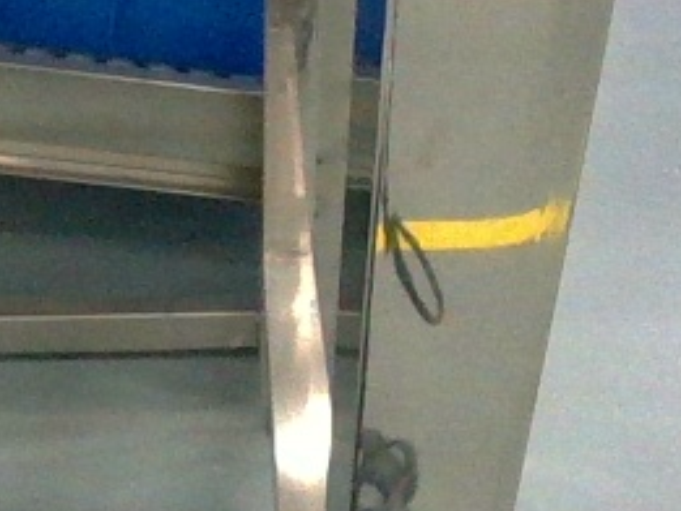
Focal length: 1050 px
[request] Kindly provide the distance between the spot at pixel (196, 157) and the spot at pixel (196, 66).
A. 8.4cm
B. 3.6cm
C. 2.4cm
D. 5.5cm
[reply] A
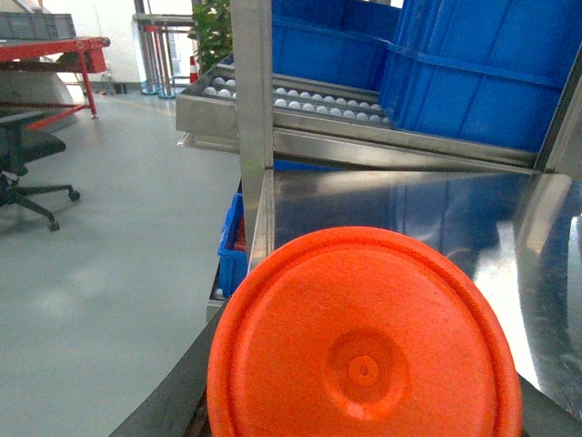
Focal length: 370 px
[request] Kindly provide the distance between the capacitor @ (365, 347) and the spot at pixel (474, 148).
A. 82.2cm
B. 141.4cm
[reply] A
